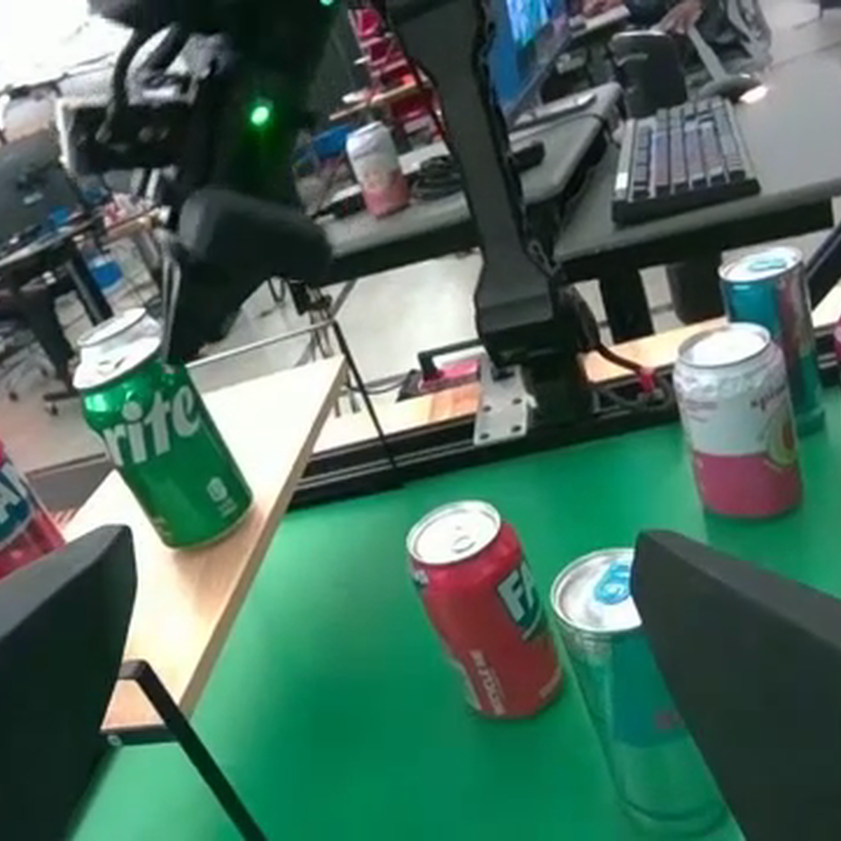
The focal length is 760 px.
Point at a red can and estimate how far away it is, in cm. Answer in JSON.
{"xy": [475, 582], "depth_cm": 40.6}
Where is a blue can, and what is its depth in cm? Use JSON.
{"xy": [765, 290], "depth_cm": 52.1}
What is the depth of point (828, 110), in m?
1.014
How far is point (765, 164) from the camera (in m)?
0.925
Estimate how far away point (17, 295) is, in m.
4.190
